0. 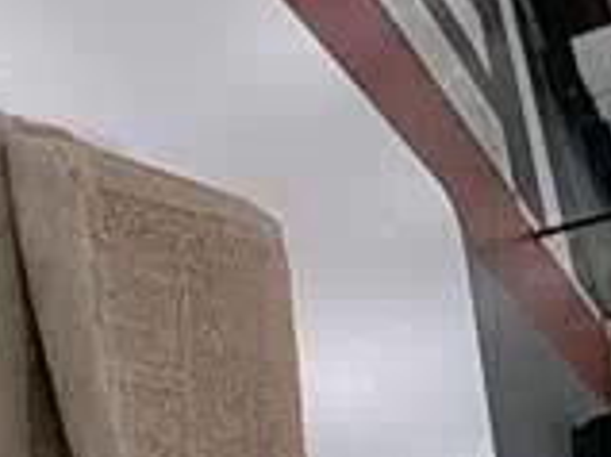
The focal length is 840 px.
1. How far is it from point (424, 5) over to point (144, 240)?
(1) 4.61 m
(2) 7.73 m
1
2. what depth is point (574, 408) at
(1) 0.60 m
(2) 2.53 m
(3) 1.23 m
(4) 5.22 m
4
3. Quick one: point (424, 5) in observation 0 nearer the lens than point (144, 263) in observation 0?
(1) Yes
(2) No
2
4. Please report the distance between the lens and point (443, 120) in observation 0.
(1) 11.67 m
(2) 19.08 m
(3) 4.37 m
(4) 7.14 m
3
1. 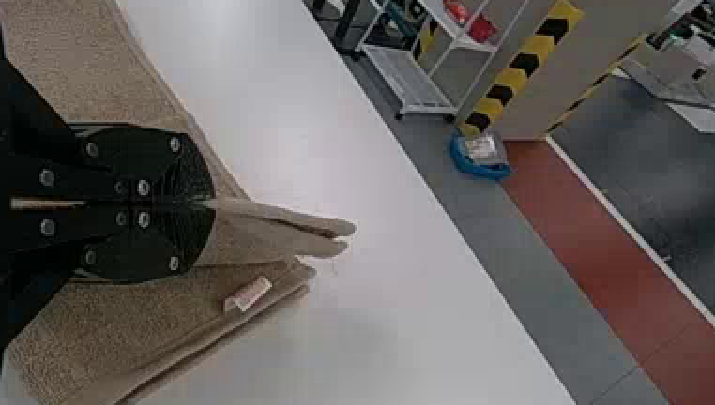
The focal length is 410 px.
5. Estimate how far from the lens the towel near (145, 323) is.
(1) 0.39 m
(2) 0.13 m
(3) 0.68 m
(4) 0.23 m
4
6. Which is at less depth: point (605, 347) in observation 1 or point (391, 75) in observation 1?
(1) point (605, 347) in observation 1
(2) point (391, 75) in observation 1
1
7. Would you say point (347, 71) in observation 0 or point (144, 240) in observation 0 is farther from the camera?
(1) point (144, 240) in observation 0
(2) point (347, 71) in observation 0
2
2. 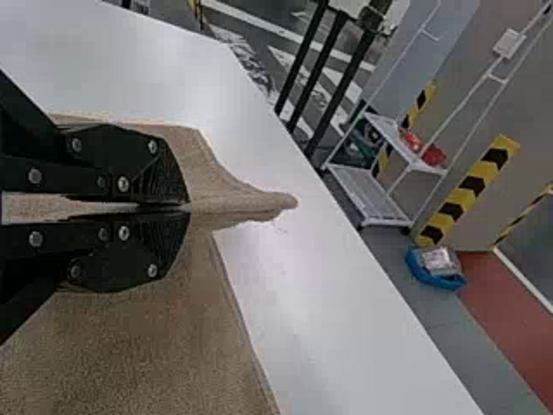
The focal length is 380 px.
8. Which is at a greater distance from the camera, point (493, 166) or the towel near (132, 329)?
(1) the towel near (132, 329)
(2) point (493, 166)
2
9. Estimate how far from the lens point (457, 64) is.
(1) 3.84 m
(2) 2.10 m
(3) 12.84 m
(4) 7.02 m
2
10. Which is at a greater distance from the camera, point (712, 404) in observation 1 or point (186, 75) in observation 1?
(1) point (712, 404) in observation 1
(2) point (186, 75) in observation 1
1
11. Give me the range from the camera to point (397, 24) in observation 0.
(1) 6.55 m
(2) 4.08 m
2
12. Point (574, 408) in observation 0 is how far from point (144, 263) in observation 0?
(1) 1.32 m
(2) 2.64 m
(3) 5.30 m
3
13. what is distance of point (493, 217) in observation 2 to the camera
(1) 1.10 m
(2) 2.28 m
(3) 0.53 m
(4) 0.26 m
2
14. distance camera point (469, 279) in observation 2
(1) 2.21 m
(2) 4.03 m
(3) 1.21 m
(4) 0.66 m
1
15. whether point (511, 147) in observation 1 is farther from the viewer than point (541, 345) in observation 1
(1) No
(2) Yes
2
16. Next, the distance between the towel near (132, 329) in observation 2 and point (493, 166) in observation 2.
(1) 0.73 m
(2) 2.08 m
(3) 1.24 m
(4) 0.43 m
2
